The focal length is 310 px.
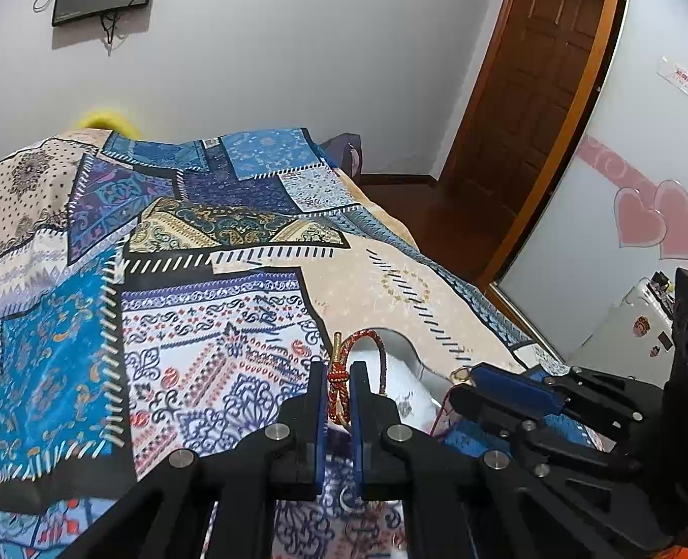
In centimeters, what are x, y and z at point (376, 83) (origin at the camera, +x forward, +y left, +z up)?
(143.1, -17.4, 104.9)

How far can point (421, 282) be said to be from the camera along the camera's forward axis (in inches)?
13.32

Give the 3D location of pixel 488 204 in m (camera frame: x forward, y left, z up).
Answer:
(1.804, -0.919, 0.487)

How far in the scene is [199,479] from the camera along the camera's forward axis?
0.191ft

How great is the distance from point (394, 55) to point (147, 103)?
122.8cm

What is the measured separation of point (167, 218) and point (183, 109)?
43.93 inches

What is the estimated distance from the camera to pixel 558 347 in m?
1.028

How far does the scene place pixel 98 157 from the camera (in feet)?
1.314

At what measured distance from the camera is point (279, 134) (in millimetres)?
677

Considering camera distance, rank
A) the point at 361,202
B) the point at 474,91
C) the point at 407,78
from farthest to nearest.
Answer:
the point at 474,91 → the point at 407,78 → the point at 361,202

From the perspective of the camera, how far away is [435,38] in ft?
4.438

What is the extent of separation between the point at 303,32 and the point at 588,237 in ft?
4.637

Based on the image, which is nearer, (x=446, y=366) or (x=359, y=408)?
(x=359, y=408)

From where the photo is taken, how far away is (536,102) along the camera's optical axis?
1.316m

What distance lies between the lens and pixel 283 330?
0.838ft

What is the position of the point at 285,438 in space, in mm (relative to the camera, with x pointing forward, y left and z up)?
(75, 16, -42)

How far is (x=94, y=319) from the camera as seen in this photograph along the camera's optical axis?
0.185m

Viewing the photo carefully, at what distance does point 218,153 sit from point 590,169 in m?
1.164

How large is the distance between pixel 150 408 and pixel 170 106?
1.288 m

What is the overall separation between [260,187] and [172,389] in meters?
0.481

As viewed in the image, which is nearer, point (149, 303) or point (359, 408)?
point (359, 408)

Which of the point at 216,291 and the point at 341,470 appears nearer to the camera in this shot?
the point at 341,470

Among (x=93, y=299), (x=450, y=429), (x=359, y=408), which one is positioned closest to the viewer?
(x=359, y=408)
